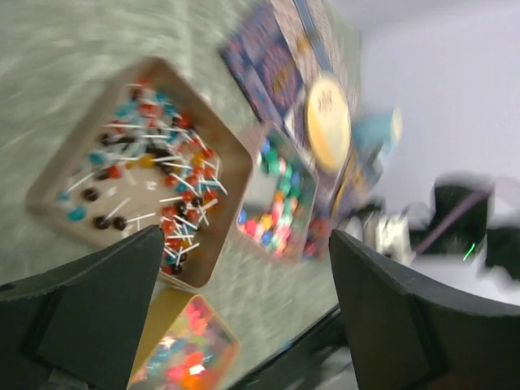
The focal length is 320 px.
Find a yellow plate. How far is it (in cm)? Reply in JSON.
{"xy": [327, 117], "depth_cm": 70.2}
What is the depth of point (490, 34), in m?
0.747
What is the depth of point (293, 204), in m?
0.564
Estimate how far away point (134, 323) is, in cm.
11.7
